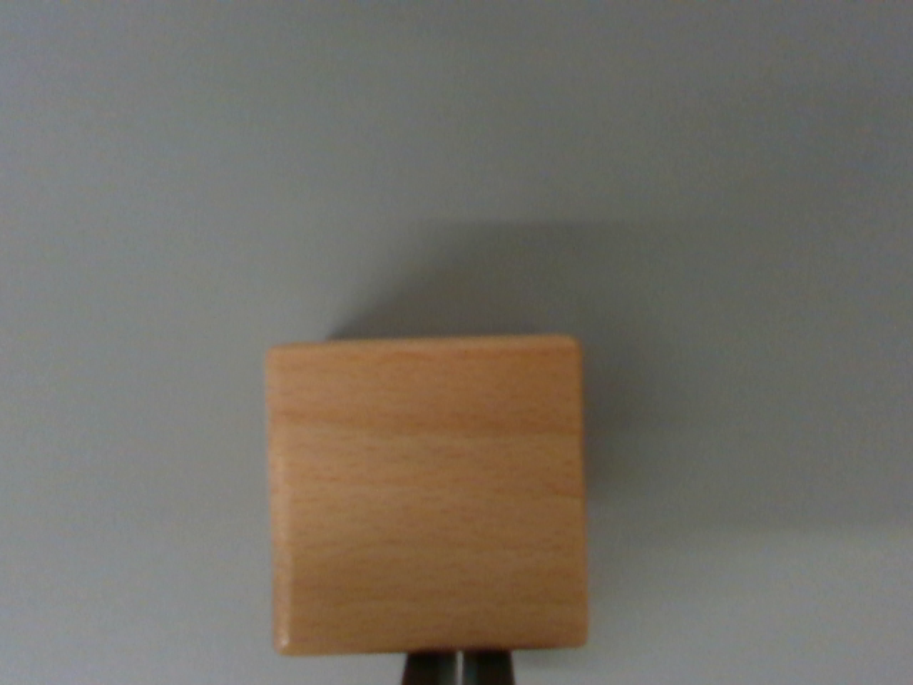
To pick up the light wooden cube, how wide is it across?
43mm
